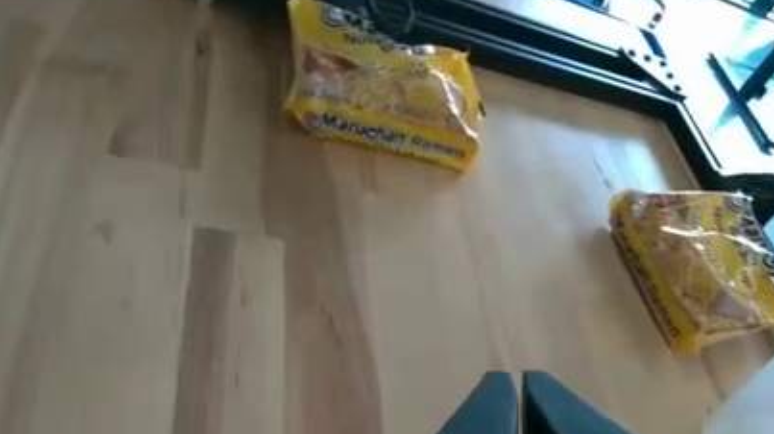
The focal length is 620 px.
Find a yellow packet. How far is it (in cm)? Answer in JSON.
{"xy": [385, 95], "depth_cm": 38.2}
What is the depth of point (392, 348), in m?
0.313
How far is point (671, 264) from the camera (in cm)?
40.7
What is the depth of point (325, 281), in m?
0.321
